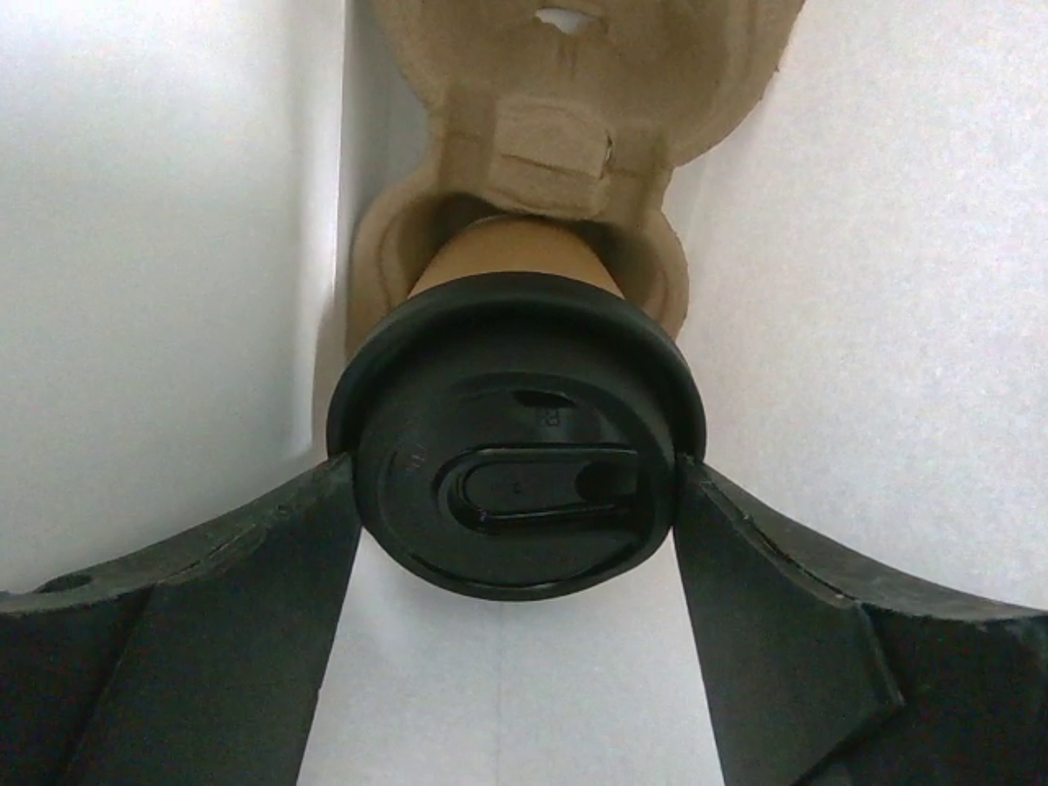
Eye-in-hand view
Does the black lid located at (518, 413) measure less than 0.13 metres from side to side?

yes

Give me the depth of the black lid located at (518, 413). Measure in metres.

0.127 metres

